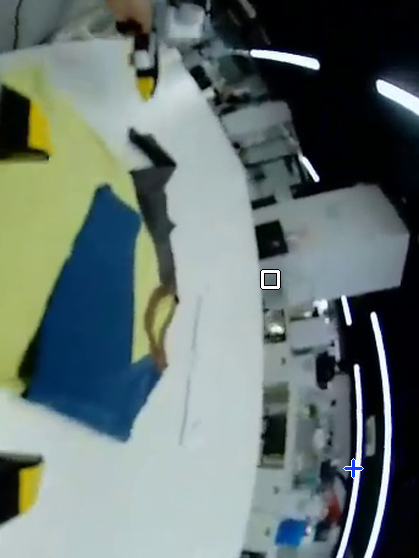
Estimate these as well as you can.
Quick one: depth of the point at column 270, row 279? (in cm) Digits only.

300.0

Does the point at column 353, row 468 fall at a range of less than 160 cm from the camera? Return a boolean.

False

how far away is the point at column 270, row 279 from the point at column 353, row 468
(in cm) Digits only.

475.3

